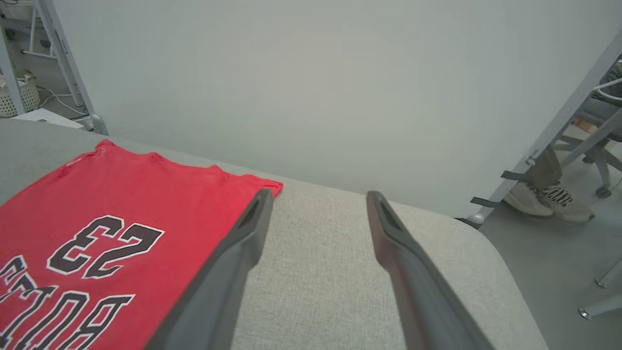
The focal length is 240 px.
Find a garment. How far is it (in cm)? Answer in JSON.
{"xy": [115, 227], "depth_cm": 29.2}
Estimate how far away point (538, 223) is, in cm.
106.7
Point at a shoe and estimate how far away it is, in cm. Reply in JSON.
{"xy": [573, 212], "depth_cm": 92.8}
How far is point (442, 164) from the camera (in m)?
0.569
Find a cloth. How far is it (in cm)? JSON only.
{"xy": [543, 175], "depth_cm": 90.8}
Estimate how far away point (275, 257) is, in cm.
29.8
